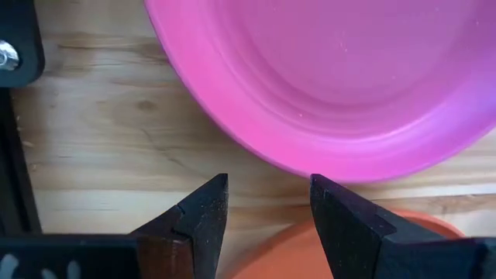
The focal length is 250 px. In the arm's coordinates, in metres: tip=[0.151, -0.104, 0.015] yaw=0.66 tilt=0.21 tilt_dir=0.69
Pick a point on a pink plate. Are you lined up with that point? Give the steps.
Pink plate: at (345, 84)
Spot straight below the gripper: (252, 150)
Error right in the image ~ 0.050 m
Error up in the image ~ 0.037 m
Image right, in the arm's axes = (cos(yaw), sin(yaw)) = (cos(0.66), sin(0.66)) = (0.790, 0.613)
Image up, in the arm's axes = (-sin(yaw), cos(yaw)) = (-0.613, 0.790)
Move = error right * image right + error up * image up = 0.050 * (0.790, 0.613) + 0.037 * (-0.613, 0.790) = (0.017, 0.060) m
Target = tip + move = (0.151, -0.104) + (0.017, 0.060) = (0.168, -0.044) m
Length of the move = sqrt(0.017**2 + 0.060**2) = 0.062 m
Lined up (within 0.02 m)? 0.062 >= 0.02, so no
